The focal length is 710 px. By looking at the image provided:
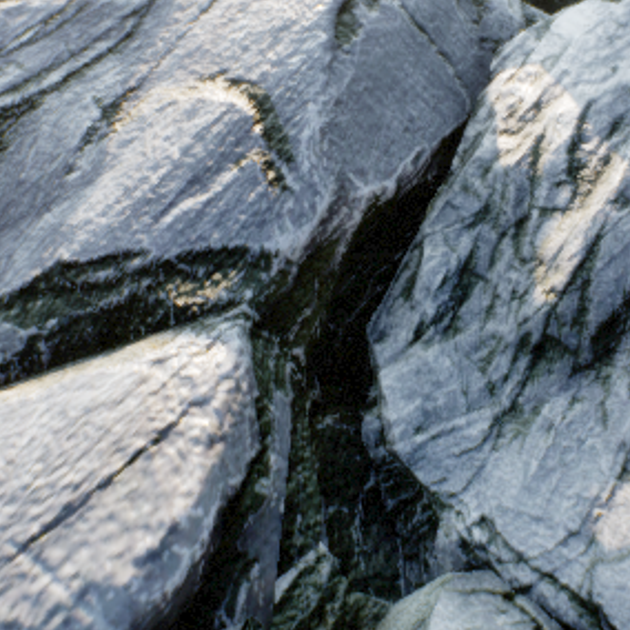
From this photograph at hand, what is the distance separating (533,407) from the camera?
557cm

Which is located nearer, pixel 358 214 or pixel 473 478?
pixel 473 478

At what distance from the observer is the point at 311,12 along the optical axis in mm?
7088

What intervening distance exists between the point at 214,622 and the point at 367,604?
1234 mm

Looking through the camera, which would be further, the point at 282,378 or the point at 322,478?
the point at 322,478

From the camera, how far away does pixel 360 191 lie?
6.10 meters

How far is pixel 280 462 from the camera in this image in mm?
5130

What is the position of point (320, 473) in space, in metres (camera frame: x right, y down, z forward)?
(0.10, 1.31, 6.51)

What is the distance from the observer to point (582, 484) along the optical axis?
4.96 metres

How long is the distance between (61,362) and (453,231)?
362cm

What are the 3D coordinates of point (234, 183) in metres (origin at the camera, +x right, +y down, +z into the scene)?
(-0.67, -1.16, 6.17)

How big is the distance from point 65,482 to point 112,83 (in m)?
4.82

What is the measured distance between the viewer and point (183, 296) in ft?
19.4

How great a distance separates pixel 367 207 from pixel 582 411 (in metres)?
2.44

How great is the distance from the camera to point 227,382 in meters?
4.89

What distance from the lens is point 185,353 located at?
17.1 feet

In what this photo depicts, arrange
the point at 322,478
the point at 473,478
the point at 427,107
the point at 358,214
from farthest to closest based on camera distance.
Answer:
the point at 427,107
the point at 322,478
the point at 358,214
the point at 473,478

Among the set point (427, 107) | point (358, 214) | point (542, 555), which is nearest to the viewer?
point (542, 555)

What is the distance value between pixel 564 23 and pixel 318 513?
217 inches

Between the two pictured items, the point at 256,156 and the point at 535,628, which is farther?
the point at 256,156

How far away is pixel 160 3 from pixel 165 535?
6573mm

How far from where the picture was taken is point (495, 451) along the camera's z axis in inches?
221

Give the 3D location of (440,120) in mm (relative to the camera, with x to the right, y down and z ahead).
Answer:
(1288, -1993, 6952)
